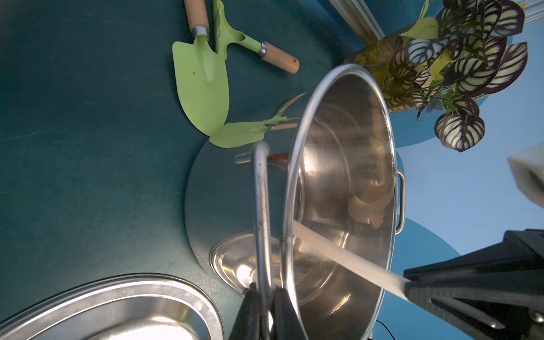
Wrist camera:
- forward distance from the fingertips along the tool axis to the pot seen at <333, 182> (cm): 21.2
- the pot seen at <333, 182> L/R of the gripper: right
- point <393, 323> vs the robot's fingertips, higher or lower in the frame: lower
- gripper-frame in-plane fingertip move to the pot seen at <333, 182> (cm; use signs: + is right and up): (10.5, -6.1)
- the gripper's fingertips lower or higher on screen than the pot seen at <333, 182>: lower
